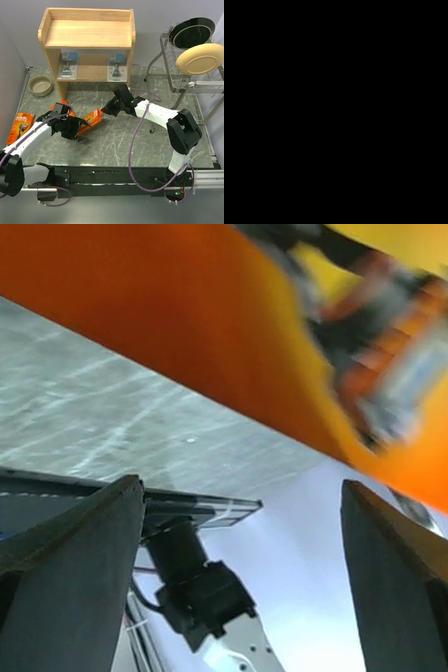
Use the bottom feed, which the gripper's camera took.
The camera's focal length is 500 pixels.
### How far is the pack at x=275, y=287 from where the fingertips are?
6.0cm.

